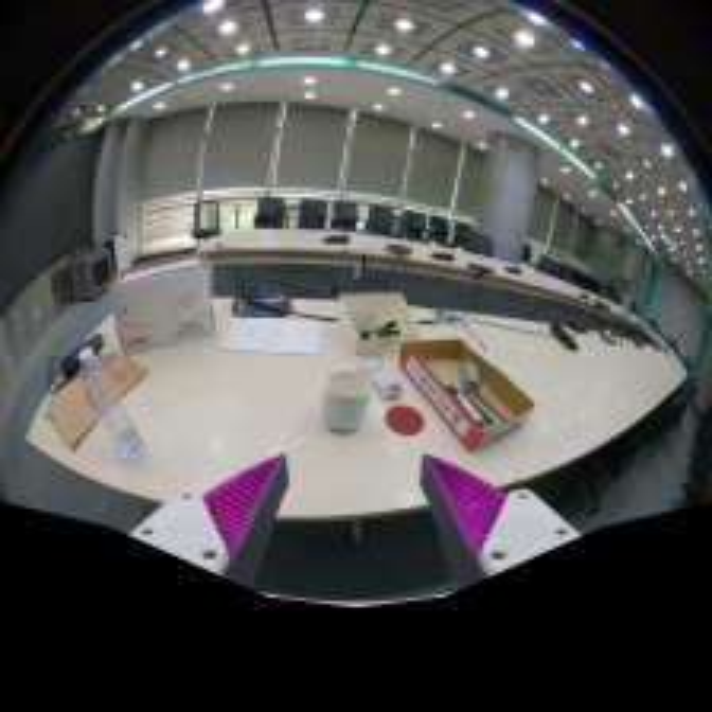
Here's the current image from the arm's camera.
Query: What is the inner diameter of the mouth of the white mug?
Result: around 7.4 cm
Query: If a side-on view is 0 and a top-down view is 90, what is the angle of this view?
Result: around 33 degrees
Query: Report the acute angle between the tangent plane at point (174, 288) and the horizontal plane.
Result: around 89 degrees
